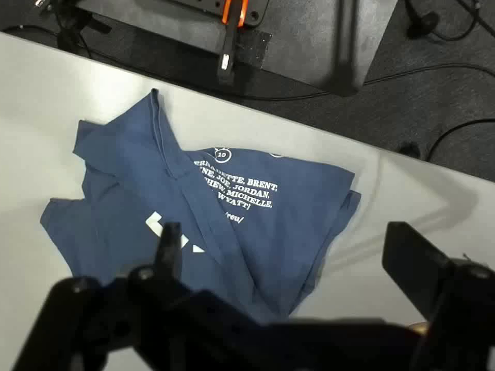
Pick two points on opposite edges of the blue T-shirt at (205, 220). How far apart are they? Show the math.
True size ≈ 41.5 cm
Edge pixels: (86, 170), (318, 267)
Size in pixels = sqrt((318 - 86)^2 + (267 - 170)^2) = 251 px
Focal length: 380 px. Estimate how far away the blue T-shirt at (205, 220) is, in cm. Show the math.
Distance from the camera = focal length * true size / size in pixels = 380 * 41.5 / 251 = 62.8 cm
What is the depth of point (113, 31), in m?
1.283
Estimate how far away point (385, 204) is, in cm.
60.0
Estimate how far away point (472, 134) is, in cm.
125.2
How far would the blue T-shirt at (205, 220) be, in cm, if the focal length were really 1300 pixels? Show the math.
Distance from the camera = focal length * true size / size in pixels = 1300 * 41.5 / 251 = 214.9 cm
